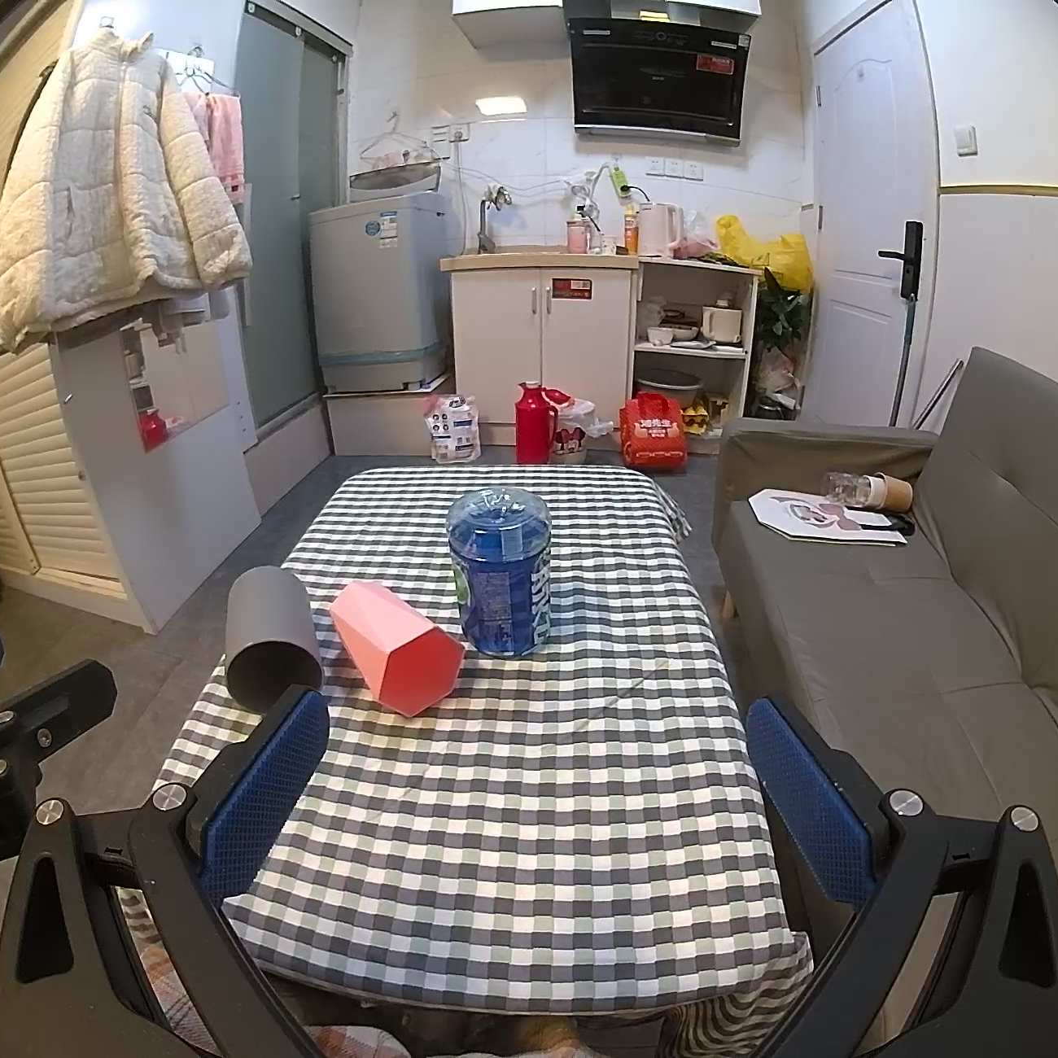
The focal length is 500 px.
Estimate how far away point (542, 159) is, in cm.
174.3
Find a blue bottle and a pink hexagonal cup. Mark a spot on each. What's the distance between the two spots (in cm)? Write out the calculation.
Blue bottle: at (497, 531), depth ≈ 32.1 cm
Pink hexagonal cup: at (407, 659), depth ≈ 29.9 cm
Gap in the image plane ≈ 9.7 cm
Depth gap = 32.1 - 29.9 = 2.2 cm
Distance = sqrt(gap in the image plane^2 + depth gap^2) = sqrt(9.7^2 + 2.2^2) = 9.9 cm
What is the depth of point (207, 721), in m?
0.298
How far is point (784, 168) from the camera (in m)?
1.583
